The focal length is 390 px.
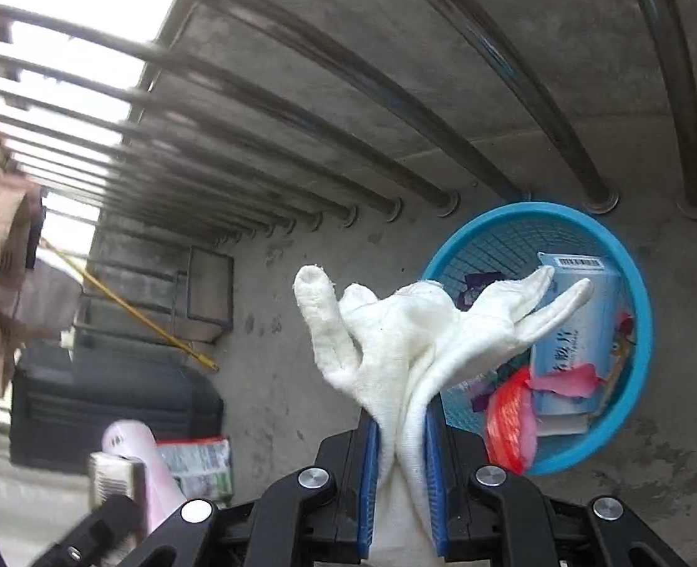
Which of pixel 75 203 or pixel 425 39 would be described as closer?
pixel 425 39

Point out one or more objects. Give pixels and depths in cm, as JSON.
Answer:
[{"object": "white gloves", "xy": [409, 336], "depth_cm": 11.3}]

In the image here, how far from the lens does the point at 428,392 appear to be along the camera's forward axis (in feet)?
0.339

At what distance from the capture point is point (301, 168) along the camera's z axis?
26.08 inches

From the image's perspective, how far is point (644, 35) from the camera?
264mm

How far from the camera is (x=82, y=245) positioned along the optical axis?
56.21 inches

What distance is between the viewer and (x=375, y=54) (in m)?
0.484

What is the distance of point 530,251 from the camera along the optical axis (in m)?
0.352

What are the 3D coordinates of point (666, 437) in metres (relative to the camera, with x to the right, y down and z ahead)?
(0.373, 0.179, 0.312)

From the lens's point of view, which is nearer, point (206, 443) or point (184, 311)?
point (206, 443)

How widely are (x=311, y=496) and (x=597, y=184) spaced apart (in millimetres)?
504

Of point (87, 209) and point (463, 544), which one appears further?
point (87, 209)

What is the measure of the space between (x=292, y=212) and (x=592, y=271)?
0.832 metres

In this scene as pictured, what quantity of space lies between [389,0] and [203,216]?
3.441ft

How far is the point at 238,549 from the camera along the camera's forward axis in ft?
0.206

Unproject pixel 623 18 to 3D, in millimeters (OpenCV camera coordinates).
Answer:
(280, -300, 260)

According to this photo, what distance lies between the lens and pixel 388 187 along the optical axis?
0.823 m

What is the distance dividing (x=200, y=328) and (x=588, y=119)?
4.445ft
